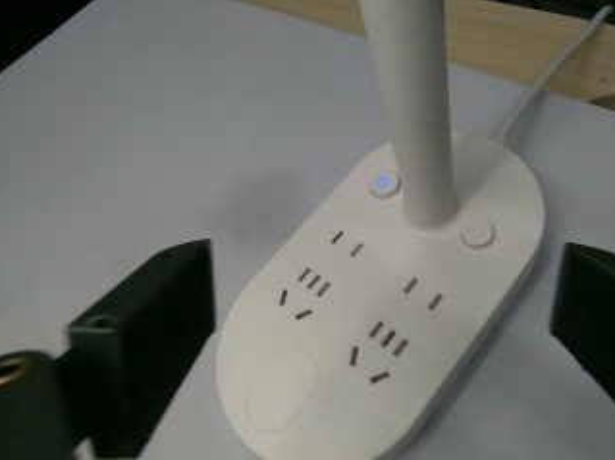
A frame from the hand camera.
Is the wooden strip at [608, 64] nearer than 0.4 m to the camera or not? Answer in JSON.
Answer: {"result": true}
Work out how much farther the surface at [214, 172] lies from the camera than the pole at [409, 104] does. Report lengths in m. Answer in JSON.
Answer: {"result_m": 0.168}
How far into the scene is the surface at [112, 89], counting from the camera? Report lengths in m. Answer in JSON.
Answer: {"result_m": 0.395}
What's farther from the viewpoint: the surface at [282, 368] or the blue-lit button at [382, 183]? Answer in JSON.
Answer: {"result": "blue-lit button at [382, 183]"}
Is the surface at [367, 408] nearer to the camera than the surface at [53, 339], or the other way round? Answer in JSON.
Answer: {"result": "surface at [367, 408]"}
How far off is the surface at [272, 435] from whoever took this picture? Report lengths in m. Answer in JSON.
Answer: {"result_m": 0.166}
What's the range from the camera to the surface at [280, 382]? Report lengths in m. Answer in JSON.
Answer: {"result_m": 0.176}
